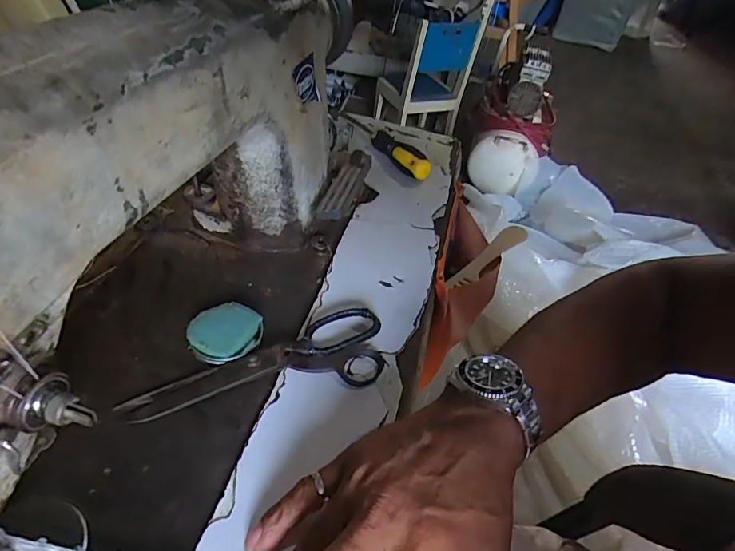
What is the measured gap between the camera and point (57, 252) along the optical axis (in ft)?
0.566

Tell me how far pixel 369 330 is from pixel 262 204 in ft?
0.484

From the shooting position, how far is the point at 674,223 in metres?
1.535

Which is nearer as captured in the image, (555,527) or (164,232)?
(164,232)

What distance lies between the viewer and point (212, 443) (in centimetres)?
30.2

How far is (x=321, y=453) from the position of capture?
1.005 feet

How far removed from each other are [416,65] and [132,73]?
1.917 metres

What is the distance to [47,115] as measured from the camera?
0.513ft

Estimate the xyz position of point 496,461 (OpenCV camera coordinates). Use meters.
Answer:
(0.072, 0.104, 0.252)

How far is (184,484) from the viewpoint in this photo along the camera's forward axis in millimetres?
281

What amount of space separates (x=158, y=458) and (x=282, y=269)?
196mm

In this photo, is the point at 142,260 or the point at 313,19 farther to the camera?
the point at 142,260

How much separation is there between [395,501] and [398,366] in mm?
142

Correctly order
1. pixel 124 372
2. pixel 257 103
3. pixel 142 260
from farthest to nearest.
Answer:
pixel 142 260 > pixel 124 372 > pixel 257 103

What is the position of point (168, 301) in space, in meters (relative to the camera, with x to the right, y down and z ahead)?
(-0.168, 0.022, 0.383)

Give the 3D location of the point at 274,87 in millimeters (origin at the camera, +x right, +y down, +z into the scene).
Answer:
(-66, -133, 320)

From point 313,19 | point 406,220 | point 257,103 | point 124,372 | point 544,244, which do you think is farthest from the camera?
point 544,244

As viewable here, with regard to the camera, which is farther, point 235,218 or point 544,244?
point 544,244

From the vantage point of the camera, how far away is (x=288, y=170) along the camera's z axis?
381 mm

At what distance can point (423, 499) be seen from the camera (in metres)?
0.224

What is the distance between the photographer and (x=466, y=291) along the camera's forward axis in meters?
0.498

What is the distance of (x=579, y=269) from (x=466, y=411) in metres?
1.168

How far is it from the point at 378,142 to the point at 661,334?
406mm
